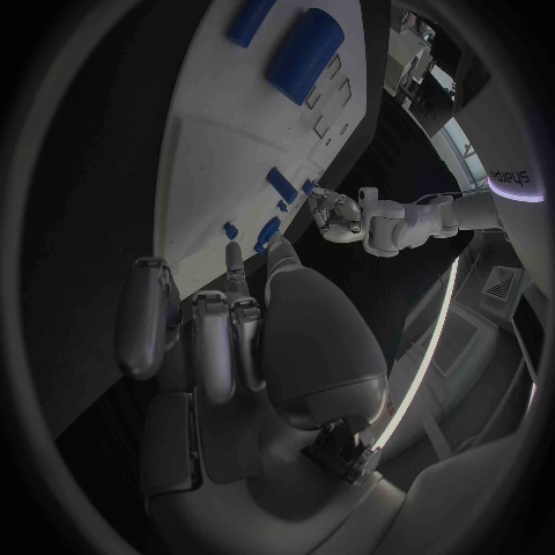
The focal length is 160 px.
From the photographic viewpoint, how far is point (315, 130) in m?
0.149

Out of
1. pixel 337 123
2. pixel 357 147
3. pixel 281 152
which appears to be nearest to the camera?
pixel 281 152

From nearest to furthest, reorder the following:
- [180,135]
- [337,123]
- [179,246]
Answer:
[180,135], [179,246], [337,123]

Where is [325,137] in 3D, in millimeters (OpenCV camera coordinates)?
(84, -185, 208)

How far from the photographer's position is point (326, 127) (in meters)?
0.162

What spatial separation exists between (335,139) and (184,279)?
12.96 inches

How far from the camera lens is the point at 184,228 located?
0.119 m

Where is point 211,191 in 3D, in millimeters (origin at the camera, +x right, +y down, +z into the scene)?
(-53, -58, 117)

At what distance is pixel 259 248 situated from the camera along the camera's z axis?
345 millimetres

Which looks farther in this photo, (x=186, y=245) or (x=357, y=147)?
(x=357, y=147)

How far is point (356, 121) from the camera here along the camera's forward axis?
0.250 meters

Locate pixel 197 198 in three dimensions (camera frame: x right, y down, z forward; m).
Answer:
(-0.061, -0.051, 0.109)

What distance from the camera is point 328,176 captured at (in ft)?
1.418

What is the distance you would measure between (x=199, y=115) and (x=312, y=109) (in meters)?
0.122

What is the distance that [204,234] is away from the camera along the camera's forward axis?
148 millimetres

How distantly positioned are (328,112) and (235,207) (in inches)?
5.96

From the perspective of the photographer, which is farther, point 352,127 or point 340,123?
point 352,127

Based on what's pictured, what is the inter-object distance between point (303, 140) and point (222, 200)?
0.469 ft

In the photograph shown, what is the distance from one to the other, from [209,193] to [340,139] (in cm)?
29.5

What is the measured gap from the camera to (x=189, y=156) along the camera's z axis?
0.080 meters

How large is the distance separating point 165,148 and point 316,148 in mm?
229

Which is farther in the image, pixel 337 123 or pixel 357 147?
pixel 357 147

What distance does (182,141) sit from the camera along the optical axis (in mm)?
69
